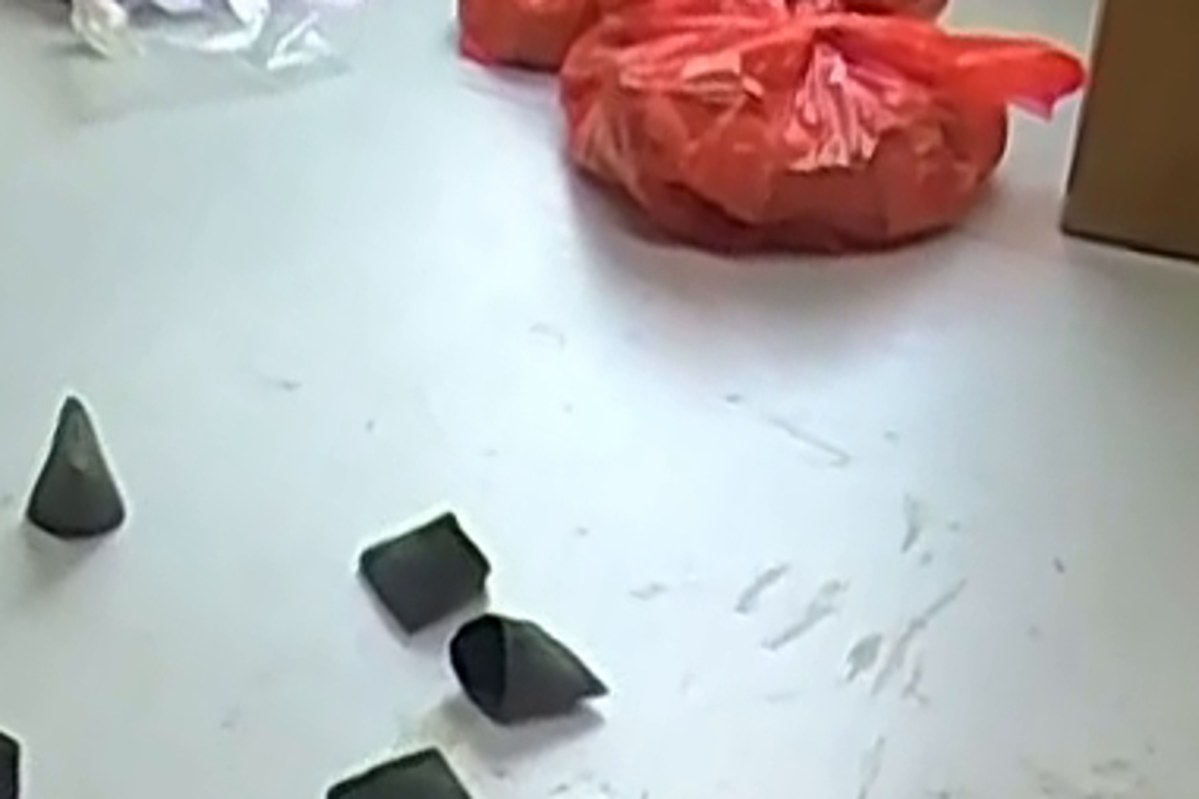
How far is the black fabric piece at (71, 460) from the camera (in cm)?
67.6
